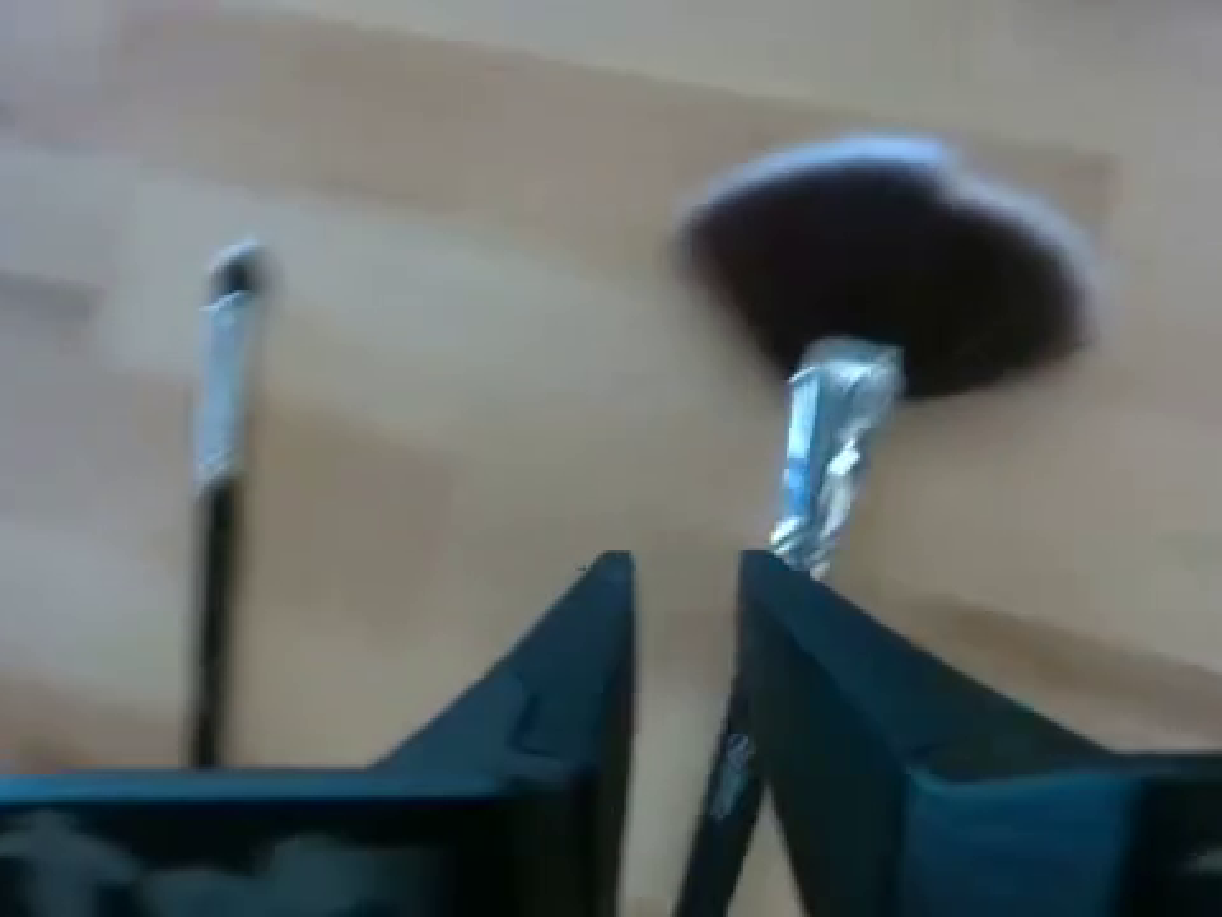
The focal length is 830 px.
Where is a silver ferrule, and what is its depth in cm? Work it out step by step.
Position in the image: (227, 314)
Edges: (218, 481), (230, 293)
Size in the image = sqrt((230 - 218)^2 + (481 - 293)^2) = 188 px
True size ≈ 4.4 cm
Distance from the camera = focal length * true size / size in the image = 830 * 4.4 / 188 = 19.4 cm
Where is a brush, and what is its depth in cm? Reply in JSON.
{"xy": [894, 271], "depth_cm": 16.2}
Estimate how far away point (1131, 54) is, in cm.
15.9
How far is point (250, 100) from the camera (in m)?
0.195
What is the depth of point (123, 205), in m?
0.199
